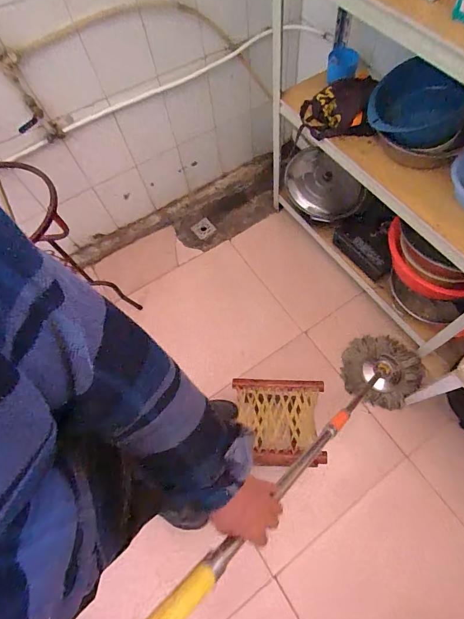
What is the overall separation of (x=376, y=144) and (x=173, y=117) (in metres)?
0.851

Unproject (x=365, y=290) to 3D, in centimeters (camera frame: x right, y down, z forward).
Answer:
(54.7, -7.8, 133.3)

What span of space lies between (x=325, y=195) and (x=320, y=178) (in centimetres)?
6.8

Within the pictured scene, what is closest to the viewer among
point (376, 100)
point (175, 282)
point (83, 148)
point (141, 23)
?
point (376, 100)

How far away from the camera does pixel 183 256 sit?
5.356 ft

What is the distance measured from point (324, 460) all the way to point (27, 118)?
136.7 centimetres

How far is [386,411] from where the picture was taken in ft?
4.056

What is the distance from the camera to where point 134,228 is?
5.482ft

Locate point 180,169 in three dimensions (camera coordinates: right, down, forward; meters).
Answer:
(-0.232, -0.651, 1.595)

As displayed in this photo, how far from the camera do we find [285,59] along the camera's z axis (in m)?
1.530

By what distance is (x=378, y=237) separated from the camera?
125.6cm

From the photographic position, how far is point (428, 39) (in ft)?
2.275

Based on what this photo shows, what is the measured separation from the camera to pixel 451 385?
36.54 inches

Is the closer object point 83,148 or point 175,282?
point 83,148

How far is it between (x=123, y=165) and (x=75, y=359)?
1.423 metres

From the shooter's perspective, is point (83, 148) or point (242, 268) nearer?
point (83, 148)

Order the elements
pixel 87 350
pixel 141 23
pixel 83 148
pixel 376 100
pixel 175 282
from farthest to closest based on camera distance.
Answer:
pixel 175 282 → pixel 83 148 → pixel 141 23 → pixel 376 100 → pixel 87 350

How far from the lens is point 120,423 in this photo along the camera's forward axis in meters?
0.309

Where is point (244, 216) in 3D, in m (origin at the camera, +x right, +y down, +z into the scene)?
(0.068, -0.463, 1.677)

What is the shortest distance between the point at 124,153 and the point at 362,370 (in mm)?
1290

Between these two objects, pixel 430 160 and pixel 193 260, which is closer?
pixel 430 160

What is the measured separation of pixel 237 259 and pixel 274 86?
72.4 cm

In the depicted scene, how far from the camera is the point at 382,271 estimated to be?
1261 millimetres
